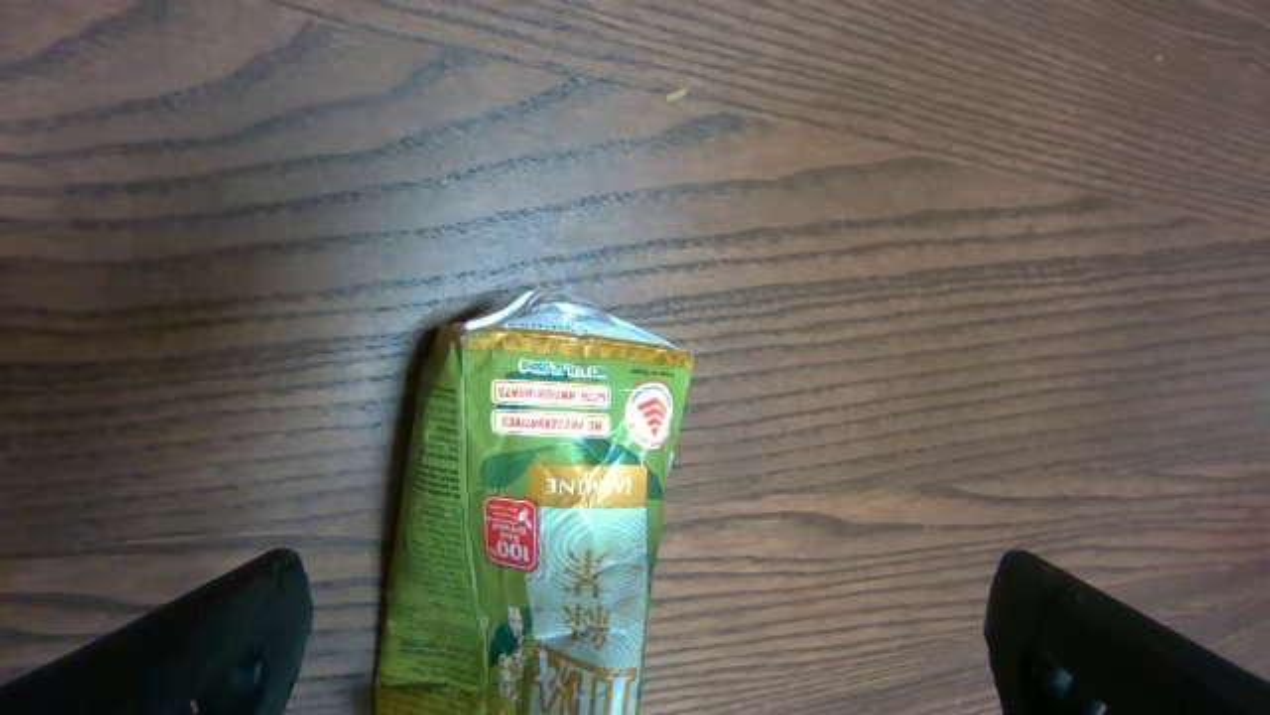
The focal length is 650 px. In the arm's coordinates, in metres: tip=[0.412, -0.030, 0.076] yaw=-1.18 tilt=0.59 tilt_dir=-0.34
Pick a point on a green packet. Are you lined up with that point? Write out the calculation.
Green packet: at (552, 396)
Going straight down, the gripper lands at: (555, 521)
Error right in the image ~ 0.000 m
Error up in the image ~ 0.025 m
Image right, in the arm's axes = (cos(yaw), sin(yaw)) = (cos(-1.18), sin(-1.18)) = (0.381, -0.925)
Image up, in the arm's axes = (-sin(yaw), cos(yaw)) = (0.925, 0.381)
Move = error right * image right + error up * image up = 0.000 * (0.381, -0.925) + 0.025 * (0.925, 0.381) = (0.023, 0.010) m
New position = tip + move = (0.412, -0.030) + (0.023, 0.010) = (0.435, -0.020) m
Distance to move = sqrt(0.023**2 + 0.010**2) = 0.025 m
Lined up (within 0.02 m)? 0.025 >= 0.02, so no
